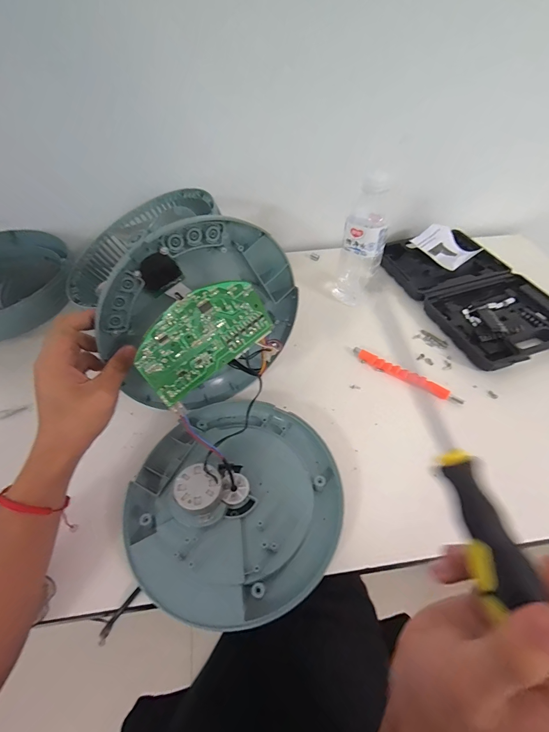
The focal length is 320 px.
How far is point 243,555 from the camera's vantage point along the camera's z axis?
329 millimetres

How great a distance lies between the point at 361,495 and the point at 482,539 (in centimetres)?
21.8

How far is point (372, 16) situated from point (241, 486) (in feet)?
2.514

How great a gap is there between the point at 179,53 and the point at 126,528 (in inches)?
23.84

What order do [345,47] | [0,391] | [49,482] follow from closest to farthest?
[49,482], [0,391], [345,47]

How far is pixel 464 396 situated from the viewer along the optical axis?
0.473 meters

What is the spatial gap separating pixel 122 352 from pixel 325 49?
0.617 meters

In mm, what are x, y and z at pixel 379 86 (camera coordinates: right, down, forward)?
(199, -529, 614)

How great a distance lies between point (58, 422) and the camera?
0.296 m

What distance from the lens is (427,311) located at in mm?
570

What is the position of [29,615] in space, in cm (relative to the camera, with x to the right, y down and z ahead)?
(-23.5, 23.9, 31.1)

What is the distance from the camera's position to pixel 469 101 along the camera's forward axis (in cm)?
66.3

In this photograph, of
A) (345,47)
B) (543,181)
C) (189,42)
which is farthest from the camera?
(543,181)

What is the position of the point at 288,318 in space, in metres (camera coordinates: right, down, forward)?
(0.020, -0.067, 0.463)

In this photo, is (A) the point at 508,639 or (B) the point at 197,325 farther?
(B) the point at 197,325

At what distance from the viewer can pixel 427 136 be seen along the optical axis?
700mm

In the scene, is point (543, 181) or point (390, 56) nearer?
point (390, 56)

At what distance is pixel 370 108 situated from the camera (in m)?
0.638

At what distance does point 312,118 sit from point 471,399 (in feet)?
1.906

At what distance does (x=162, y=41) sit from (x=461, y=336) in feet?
1.933

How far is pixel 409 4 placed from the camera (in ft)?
1.776

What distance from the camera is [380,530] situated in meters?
0.363

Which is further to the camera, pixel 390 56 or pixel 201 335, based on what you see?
pixel 390 56
